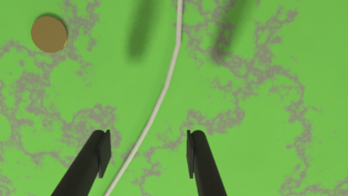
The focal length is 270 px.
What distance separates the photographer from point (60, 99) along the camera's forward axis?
0.201 meters

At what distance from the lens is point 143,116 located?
0.207 m

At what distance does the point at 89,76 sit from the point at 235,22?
0.362ft

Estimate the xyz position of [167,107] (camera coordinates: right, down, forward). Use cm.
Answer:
(-0.5, 0.7, 20.5)

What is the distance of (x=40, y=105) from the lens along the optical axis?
0.662 ft

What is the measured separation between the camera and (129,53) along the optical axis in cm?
19.3

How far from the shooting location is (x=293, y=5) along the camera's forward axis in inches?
7.42

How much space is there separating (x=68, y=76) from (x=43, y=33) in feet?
0.110

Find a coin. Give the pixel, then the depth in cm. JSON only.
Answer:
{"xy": [49, 34], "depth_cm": 18.6}

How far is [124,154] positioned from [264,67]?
0.411 ft

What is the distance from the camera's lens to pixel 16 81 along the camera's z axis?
0.196m

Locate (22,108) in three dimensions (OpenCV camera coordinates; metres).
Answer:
(-0.114, 0.008, 0.202)

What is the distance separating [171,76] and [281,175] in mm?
121

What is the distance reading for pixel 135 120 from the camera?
0.207 meters

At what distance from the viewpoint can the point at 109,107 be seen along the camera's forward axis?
20.4 centimetres
